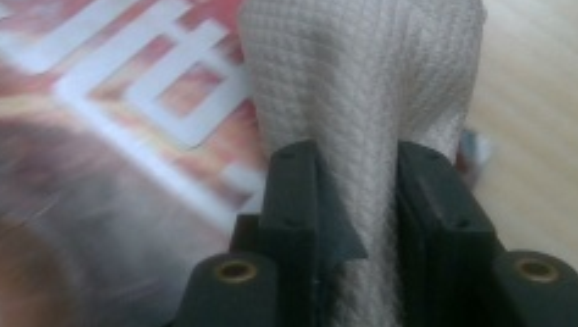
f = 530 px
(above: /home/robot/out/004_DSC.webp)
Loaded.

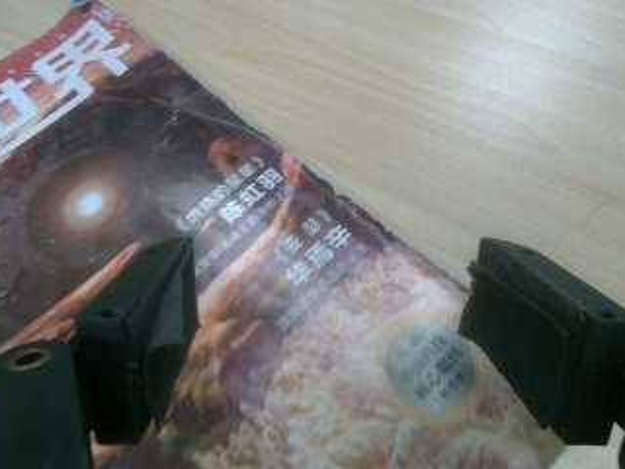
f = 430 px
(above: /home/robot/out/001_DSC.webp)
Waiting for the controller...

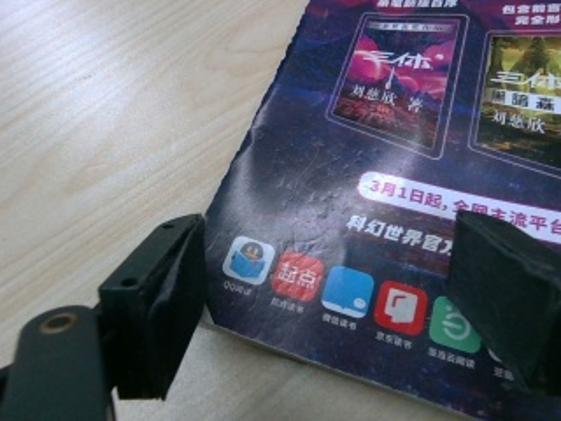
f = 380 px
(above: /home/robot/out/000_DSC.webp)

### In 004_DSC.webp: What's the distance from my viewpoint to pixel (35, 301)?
Roughly 4.0 inches

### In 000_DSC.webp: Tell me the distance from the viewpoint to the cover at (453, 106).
Roughly 4.6 inches

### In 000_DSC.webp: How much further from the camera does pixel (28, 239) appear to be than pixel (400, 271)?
Roughly 1.8 inches

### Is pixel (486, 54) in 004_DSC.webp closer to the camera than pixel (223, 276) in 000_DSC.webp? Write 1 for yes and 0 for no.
0

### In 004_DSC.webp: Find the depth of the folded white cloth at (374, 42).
Roughly 3.4 inches

